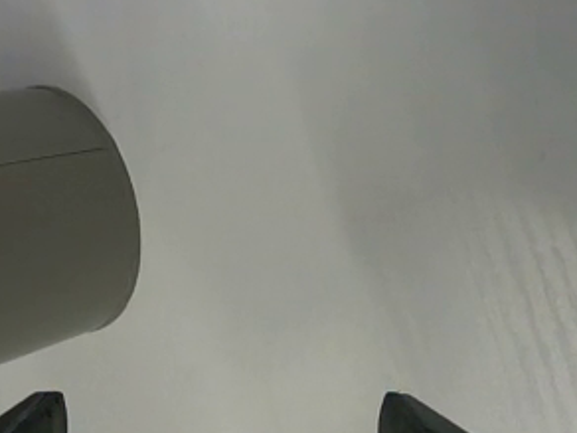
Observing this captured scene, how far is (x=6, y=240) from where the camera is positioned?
25.4cm

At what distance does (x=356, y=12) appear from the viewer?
0.728 ft

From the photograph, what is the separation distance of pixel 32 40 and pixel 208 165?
0.103 meters

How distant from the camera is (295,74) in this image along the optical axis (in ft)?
0.782

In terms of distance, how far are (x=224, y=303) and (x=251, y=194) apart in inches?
1.71

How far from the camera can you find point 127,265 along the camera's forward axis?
0.974 feet

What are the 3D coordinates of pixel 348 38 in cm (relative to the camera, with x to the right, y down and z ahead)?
(1.6, -4.9, 22.5)

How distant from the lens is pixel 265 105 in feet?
0.812

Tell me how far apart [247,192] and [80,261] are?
0.069 m

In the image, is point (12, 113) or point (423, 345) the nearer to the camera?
point (423, 345)

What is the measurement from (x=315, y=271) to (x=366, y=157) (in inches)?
1.64

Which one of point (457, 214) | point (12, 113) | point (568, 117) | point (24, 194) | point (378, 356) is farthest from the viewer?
point (12, 113)

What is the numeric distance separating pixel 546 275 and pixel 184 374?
15.0 centimetres

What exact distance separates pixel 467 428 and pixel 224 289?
97mm

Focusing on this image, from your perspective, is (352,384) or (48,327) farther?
(48,327)

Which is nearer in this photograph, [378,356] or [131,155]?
[378,356]

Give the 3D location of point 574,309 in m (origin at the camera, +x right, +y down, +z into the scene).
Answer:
(0.072, 0.024, 0.199)

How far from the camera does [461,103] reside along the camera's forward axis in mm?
208

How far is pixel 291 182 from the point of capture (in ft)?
0.810

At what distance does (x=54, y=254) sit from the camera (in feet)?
0.881

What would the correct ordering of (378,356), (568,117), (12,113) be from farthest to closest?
(12,113) → (378,356) → (568,117)

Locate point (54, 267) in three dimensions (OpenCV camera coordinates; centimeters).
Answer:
(-8.3, 1.8, 26.9)

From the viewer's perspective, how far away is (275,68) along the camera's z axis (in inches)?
9.53
